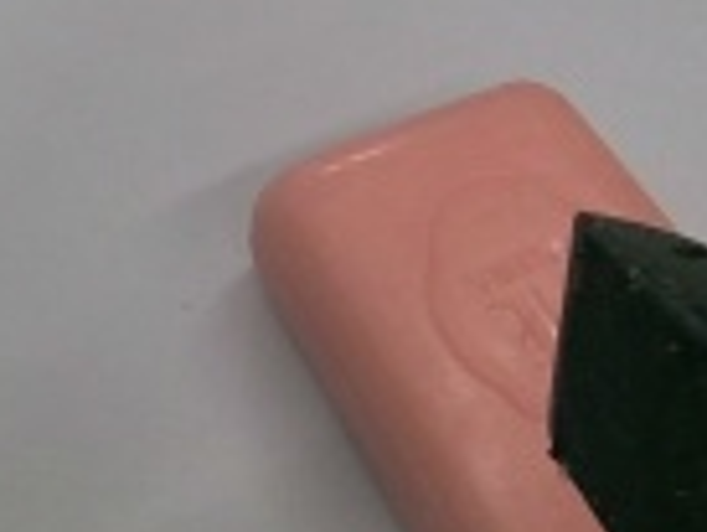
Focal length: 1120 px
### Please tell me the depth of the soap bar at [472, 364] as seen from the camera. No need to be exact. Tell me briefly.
The depth is 155 mm.

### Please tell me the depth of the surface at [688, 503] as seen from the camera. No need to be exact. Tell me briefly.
The depth is 89 mm.

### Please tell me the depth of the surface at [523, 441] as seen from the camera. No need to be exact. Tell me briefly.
The depth is 151 mm.

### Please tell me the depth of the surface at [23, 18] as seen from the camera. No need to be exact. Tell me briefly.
The depth is 207 mm.

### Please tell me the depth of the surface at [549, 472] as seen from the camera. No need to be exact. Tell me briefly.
The depth is 150 mm.

